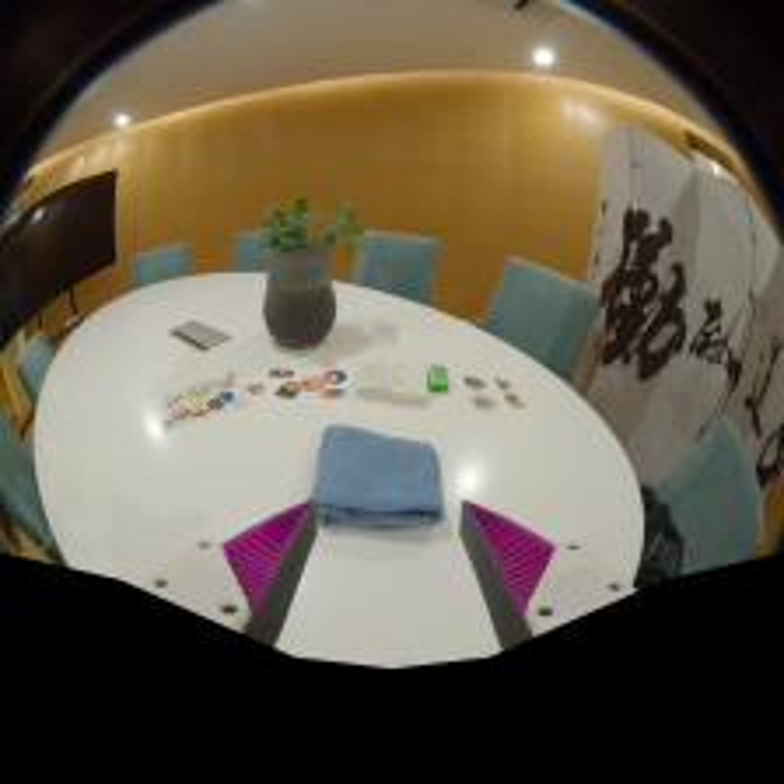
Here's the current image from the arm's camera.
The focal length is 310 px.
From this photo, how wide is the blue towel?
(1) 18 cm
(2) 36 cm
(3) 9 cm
1
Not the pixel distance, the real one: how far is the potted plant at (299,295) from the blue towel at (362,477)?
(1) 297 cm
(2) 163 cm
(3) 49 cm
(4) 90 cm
3
